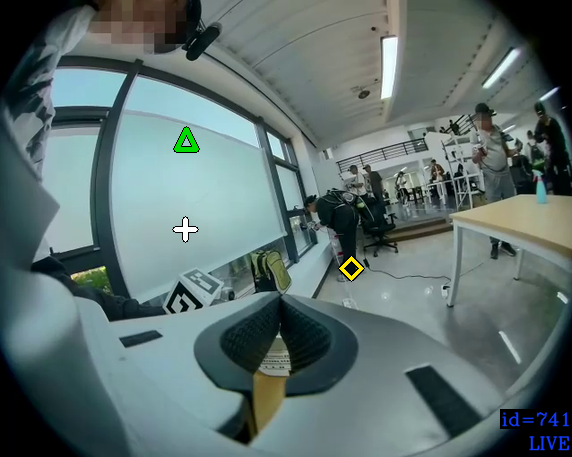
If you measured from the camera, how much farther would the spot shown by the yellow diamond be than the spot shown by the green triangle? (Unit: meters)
0.8
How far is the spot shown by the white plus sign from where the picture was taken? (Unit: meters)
0.8
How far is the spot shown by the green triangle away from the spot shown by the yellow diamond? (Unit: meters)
2.3
